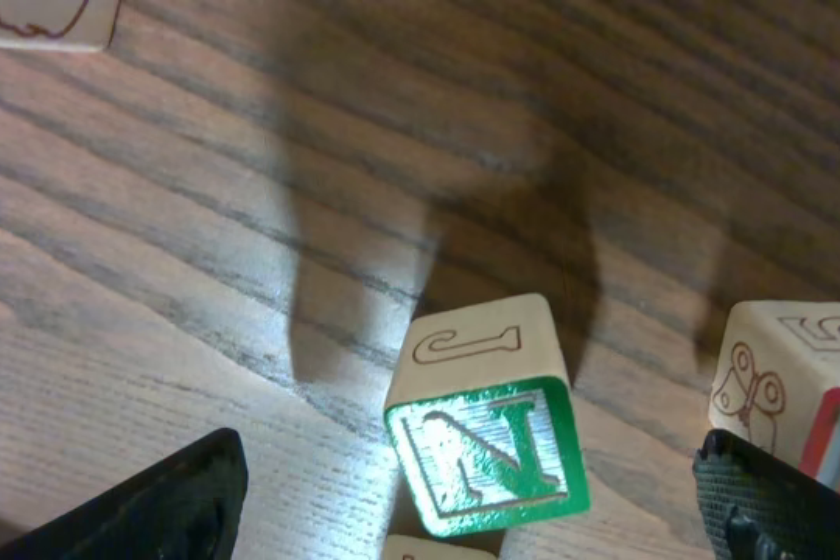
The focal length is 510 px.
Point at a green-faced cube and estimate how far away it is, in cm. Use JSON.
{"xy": [481, 425], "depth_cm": 7.9}
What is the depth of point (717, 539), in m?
0.085
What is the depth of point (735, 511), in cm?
7.8
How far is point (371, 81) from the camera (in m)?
0.089
